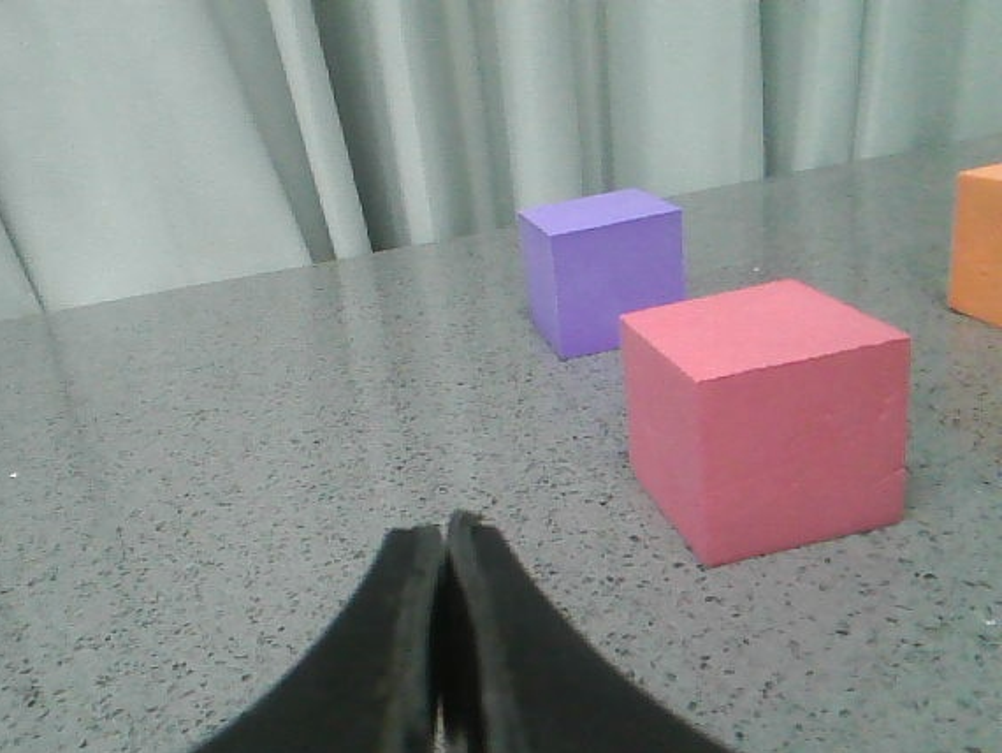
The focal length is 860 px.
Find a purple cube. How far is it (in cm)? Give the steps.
Position in the image: (602, 254)
Opposite edges: (529, 285), (680, 258)
Size in the image = √((680 - 529)² + (285 - 258)²) = 153 px
Actual size ≈ 7.2 cm
Depth = focal length · actual size / size in the image = 860 · 7.2 / 153 = 40.5 cm
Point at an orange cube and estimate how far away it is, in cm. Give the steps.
Position in the image: (976, 233)
Opposite edges: (974, 169), (974, 315)
Size in the image = 315 - 169 = 146 px
Actual size ≈ 6.1 cm
Depth = focal length · actual size / size in the image = 860 · 6.1 / 146 = 35.9 cm
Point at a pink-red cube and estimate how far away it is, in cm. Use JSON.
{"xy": [769, 387], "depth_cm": 22.6}
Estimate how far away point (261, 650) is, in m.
0.243
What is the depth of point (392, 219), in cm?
66.0
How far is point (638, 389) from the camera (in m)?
0.271
